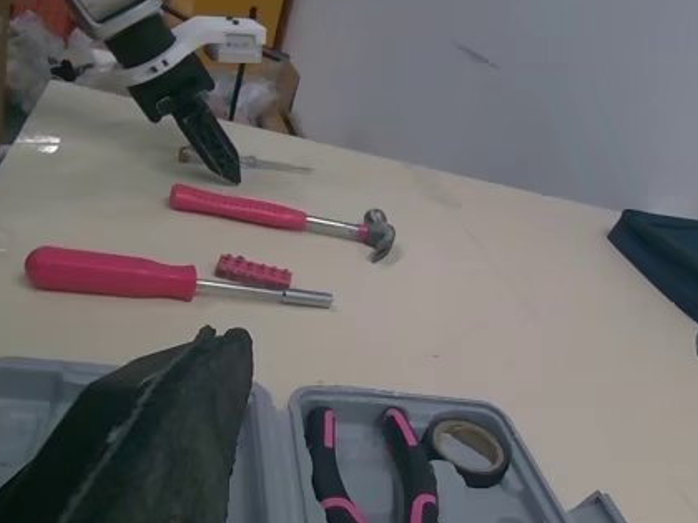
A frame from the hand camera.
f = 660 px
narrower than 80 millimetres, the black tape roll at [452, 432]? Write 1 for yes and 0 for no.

1

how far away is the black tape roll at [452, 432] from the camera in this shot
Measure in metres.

It's about 0.335 metres away.

